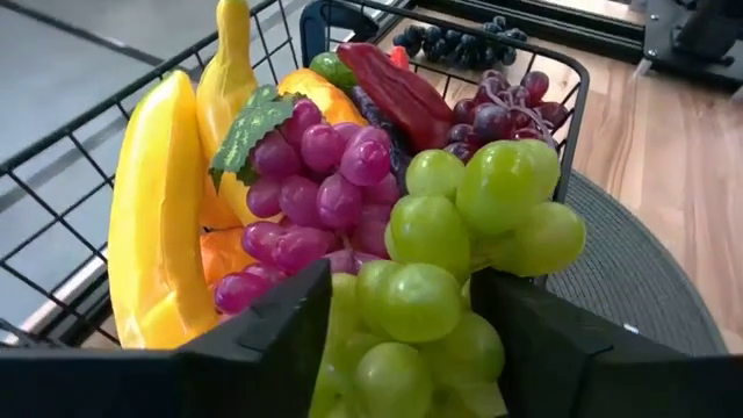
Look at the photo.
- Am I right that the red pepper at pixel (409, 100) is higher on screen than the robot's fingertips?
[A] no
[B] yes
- [B]
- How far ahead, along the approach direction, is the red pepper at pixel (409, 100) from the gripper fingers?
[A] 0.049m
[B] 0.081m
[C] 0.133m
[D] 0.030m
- [C]
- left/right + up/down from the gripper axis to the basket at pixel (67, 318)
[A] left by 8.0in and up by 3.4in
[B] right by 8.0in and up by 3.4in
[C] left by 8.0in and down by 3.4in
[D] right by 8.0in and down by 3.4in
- [C]
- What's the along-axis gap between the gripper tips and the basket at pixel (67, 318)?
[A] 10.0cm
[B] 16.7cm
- [A]
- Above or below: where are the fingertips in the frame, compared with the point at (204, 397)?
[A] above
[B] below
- [A]
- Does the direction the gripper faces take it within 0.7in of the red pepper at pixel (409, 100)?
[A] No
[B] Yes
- [A]
